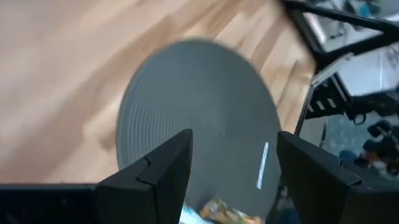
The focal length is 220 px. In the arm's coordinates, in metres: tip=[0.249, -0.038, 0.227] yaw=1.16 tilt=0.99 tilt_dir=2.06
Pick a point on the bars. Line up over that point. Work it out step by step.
Bars: pixel (228, 212)
Spot straight below the gripper: (99, 169)
Error right in the image: about 0.197 m
Error up in the image: about -0.059 m
Image right, in the arm's axes = (cos(yaw), sin(yaw)) = (cos(1.16), sin(1.16)) = (0.399, 0.917)
Image up, in the arm's axes = (-sin(yaw), cos(yaw)) = (-0.917, 0.399)
Move = error right * image right + error up * image up = 0.197 * (0.399, 0.917) + (-0.059) * (-0.917, 0.399) = (0.133, 0.157) m
Target = tip + move = (0.249, -0.038) + (0.133, 0.157) = (0.382, 0.119) m
Length of the move = sqrt(0.133^2 + 0.157^2) = 0.206 m
Already lined up (within 0.02 m)? 0.206 >= 0.02, so no
